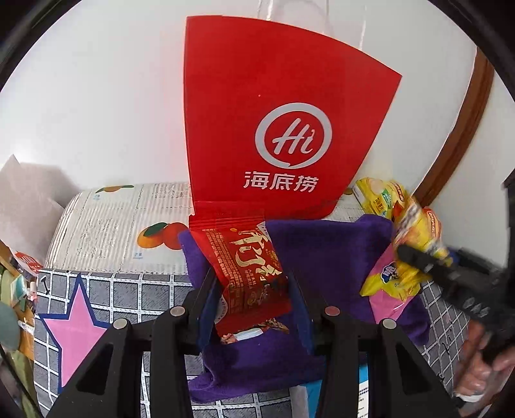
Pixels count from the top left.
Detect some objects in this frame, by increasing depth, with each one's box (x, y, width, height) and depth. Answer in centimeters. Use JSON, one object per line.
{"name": "red paper bag", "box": [184, 16, 217, 203], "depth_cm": 17.2}
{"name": "pink snack bag", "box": [360, 244, 60, 79], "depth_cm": 22.3}
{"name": "purple cloth", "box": [179, 215, 251, 188], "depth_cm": 28.5}

